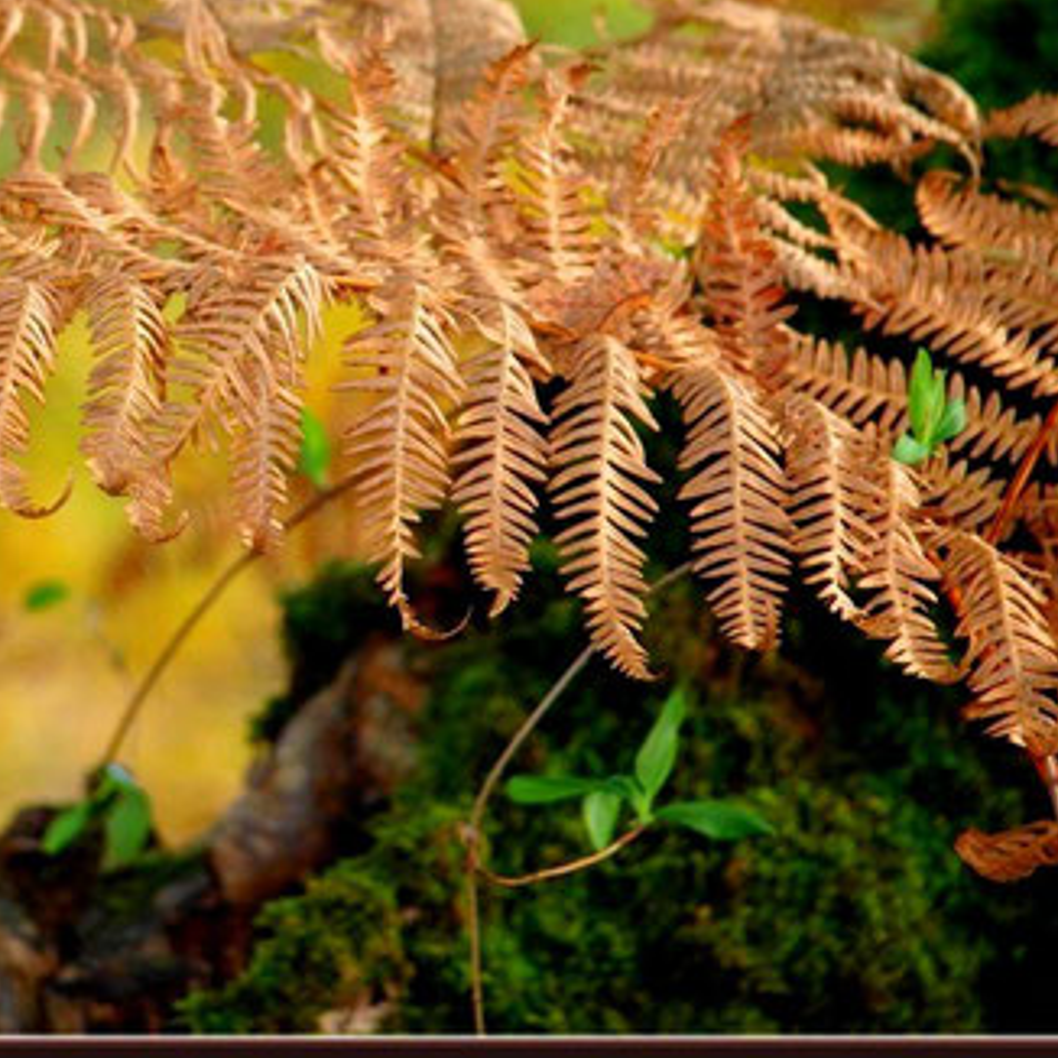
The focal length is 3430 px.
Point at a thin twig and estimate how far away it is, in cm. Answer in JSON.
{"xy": [494, 780], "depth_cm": 81.8}
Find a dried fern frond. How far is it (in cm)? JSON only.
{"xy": [173, 235], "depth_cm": 71.4}
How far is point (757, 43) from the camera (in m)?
0.867
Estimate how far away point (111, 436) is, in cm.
66.8
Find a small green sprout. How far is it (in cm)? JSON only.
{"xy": [640, 790], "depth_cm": 78.5}
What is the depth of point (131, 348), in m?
0.679
